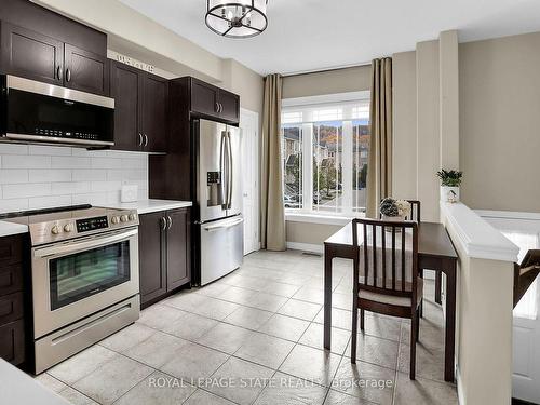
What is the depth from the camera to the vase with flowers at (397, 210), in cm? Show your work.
Edges: (379, 208), (411, 208)
Physical span parallel to the image plane ≈ 27.7 cm
Apparent span = 411 − 379 = 32 px
Focal length ≈ 320 px
Distance = focal length × physical span / apparent span = 320 × 27.7 / 32 = 277.0 cm
